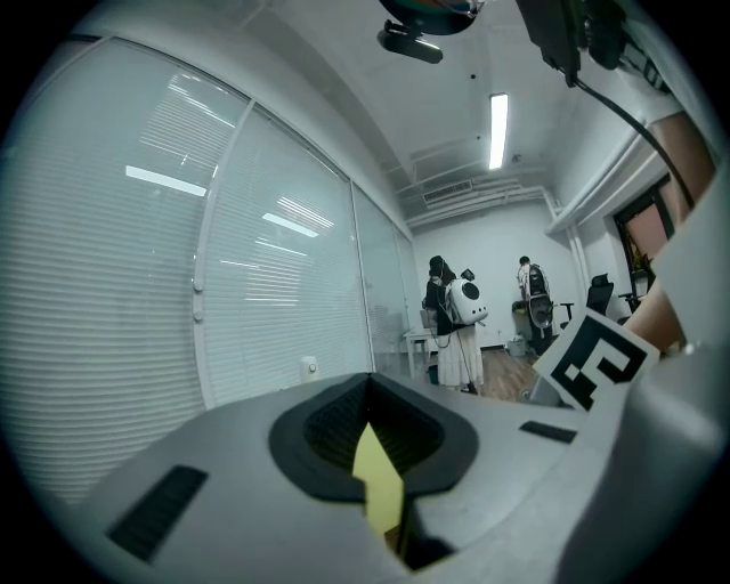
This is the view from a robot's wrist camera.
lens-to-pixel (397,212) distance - 2.68 meters
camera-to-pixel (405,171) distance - 2.40 meters
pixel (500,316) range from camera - 2.76 meters
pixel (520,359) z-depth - 2.13 meters
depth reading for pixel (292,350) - 0.70 meters
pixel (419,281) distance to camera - 3.38 meters
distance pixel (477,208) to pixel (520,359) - 2.77 meters
